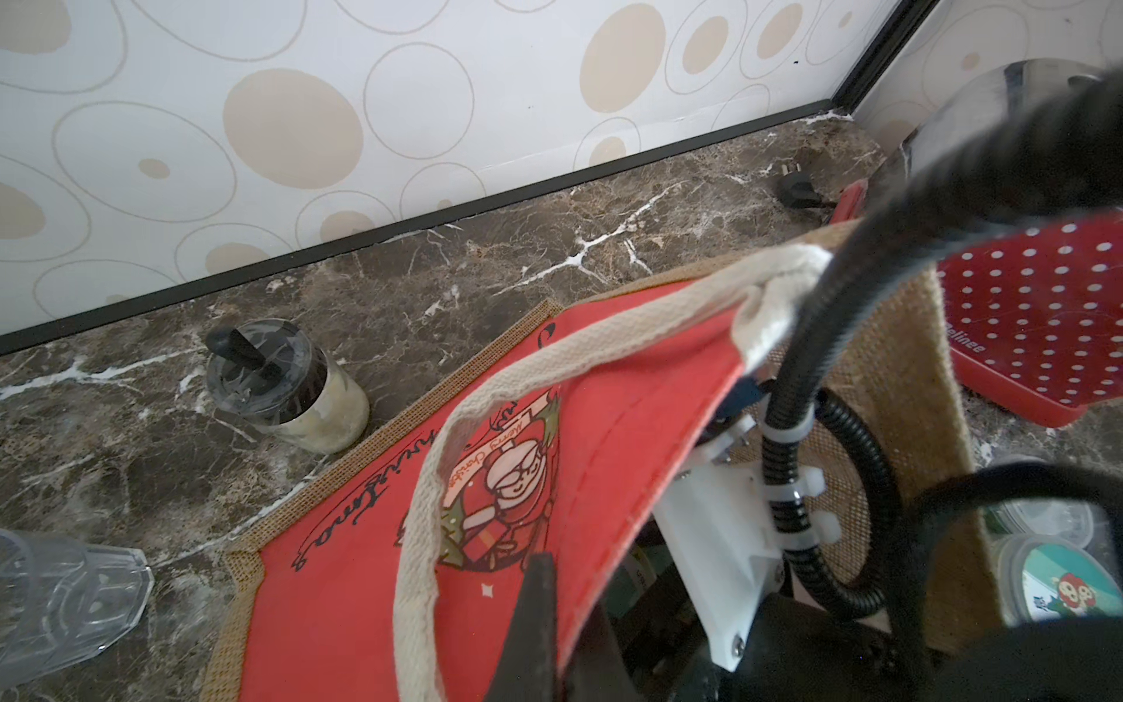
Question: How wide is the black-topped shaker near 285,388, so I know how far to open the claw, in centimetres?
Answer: Around 6.3 cm, I'd say.

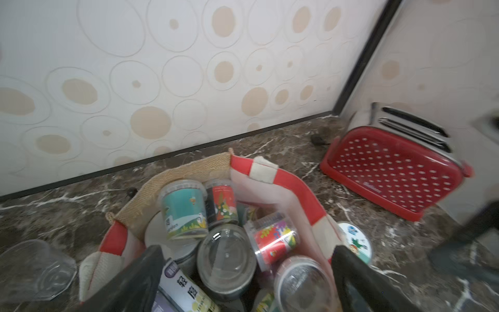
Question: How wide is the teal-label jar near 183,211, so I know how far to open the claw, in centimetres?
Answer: Around 5.6 cm, I'd say.

